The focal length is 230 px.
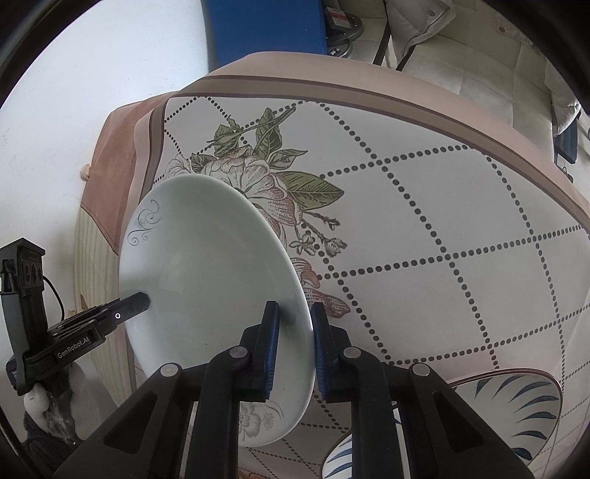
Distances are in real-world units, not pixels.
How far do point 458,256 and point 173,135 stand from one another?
0.815 feet

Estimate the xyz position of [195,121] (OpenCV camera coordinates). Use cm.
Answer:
(-8.7, -11.6, 16.6)

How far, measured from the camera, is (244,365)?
73mm

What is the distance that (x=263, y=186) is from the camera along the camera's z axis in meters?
0.141

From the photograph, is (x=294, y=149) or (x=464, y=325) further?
(x=294, y=149)

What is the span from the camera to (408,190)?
105 millimetres

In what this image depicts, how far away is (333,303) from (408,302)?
4.2 centimetres

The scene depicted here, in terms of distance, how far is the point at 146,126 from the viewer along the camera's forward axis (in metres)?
0.184

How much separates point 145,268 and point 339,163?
0.188m

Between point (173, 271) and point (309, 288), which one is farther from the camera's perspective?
point (173, 271)

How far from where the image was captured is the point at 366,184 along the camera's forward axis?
11.5 cm

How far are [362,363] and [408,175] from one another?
94 millimetres

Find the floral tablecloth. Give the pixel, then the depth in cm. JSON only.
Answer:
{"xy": [442, 220], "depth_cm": 9.8}

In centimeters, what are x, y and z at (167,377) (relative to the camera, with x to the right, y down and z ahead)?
(-4.4, 4.4, 6.2)

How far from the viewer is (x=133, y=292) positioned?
0.602 feet

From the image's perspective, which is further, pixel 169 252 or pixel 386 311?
pixel 169 252

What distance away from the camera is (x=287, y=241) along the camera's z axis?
136 mm

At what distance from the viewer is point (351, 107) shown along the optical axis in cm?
11.5

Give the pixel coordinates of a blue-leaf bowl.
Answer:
[516, 409]
